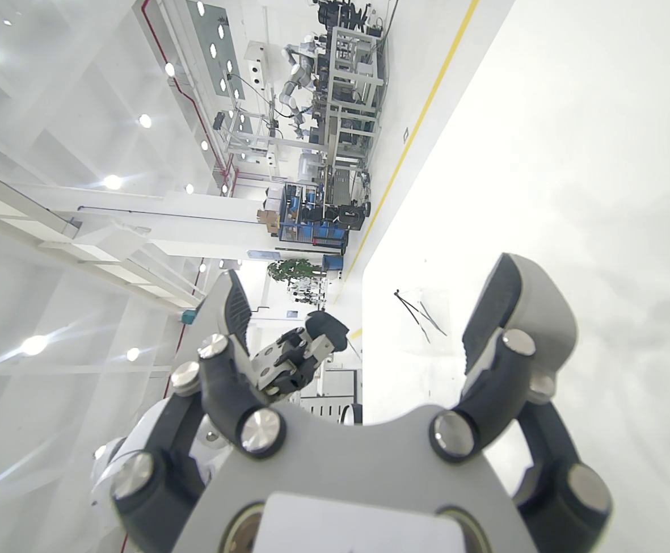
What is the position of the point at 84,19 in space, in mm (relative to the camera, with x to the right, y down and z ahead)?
(-3453, -3585, 3492)

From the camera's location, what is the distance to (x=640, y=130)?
12.9 cm

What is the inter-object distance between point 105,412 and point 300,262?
4.428 m

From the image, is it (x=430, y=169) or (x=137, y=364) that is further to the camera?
(x=137, y=364)

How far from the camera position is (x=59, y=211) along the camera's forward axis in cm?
418.2

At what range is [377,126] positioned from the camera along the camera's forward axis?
12.131ft

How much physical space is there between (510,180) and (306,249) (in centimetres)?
556.8

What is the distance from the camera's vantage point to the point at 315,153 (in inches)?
174.57

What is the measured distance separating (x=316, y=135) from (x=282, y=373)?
4656mm

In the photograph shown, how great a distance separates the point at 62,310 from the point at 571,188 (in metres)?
6.199

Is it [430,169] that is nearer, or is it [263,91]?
[430,169]

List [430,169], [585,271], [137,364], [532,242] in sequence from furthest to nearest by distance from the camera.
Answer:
[137,364] > [430,169] > [532,242] > [585,271]

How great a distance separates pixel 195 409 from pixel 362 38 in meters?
4.830

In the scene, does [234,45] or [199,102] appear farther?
[199,102]

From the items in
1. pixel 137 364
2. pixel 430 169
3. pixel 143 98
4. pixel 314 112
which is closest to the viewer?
pixel 430 169

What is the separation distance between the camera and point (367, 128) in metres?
3.915

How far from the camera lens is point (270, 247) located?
216.65 inches

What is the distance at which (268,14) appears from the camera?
440.3 centimetres

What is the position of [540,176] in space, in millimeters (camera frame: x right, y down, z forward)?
(183, -89, 199)

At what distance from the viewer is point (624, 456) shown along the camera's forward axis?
5.52 inches

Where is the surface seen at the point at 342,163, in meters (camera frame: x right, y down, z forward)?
(0.153, -2.069, 4.429)

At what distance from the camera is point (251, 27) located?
467.3 cm

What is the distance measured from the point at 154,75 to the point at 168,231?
117.36 inches
